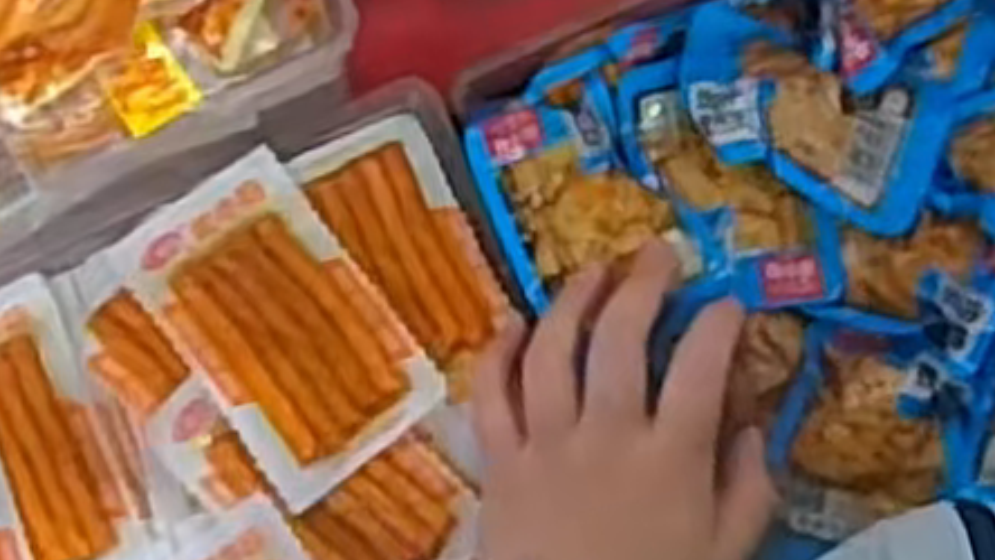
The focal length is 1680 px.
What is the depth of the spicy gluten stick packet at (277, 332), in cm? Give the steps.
Opposite edges: (175, 202), (370, 462)
Physical span ≈ 12.0 cm
Span in pixels = √((370 - 175)² + (462 - 202)²) = 325 px
Distance from the camera = focal length × physical span / span in pixels = 1680 × 12.0 / 325 = 62.0 cm
